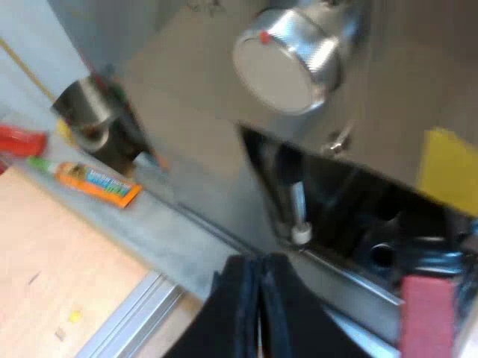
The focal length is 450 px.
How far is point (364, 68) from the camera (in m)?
0.15
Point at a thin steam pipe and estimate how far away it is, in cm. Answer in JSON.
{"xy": [297, 212], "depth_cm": 31.1}
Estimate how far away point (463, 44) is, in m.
0.13
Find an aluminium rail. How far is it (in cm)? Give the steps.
Position in the image: (131, 317)
Endpoints: (114, 311), (145, 338)
Span in pixels = sqrt((145 - 114)^2 + (338 - 311)^2) = 41 px
Actual span: about 3.5 cm
Depth = focal length * actual span / span in pixels = 450 * 3.5 / 41 = 38.4 cm
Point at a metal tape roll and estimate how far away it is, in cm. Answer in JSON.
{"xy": [90, 112], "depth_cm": 43.8}
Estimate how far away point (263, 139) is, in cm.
24.3
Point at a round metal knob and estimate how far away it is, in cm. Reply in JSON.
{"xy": [287, 60], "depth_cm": 15.5}
